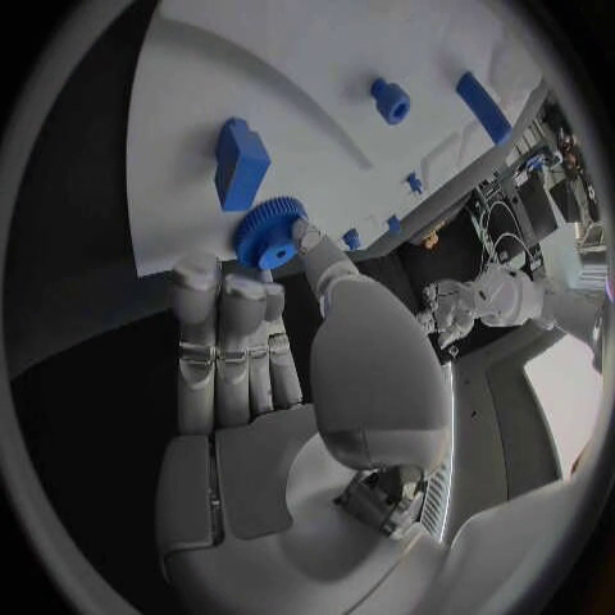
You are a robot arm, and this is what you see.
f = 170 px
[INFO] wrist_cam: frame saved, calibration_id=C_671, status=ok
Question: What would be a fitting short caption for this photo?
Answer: Robot hand reaching for blue parts

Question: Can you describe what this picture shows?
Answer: A fisheye view shows a grey robotic hand at a white surface with several blue parts on it, with another robotic hand off to the right.

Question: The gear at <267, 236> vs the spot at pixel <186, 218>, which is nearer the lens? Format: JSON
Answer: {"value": "spot at pixel <186, 218>"}

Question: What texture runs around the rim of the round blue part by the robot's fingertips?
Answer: Its rim is ridged with many small, evenly spaced teeth.

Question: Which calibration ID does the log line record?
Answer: C_671

